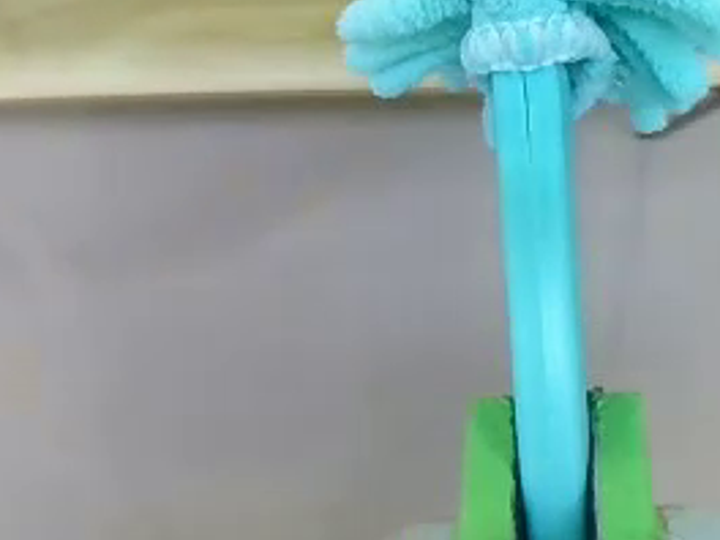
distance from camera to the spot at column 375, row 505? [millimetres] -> 537 millimetres
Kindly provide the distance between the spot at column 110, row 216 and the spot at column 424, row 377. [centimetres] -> 19.4 centimetres
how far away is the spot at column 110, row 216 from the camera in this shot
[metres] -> 0.542 metres
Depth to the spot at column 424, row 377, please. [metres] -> 0.533 metres
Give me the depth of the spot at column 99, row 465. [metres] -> 0.545 metres
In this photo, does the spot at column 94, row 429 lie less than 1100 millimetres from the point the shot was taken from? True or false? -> true
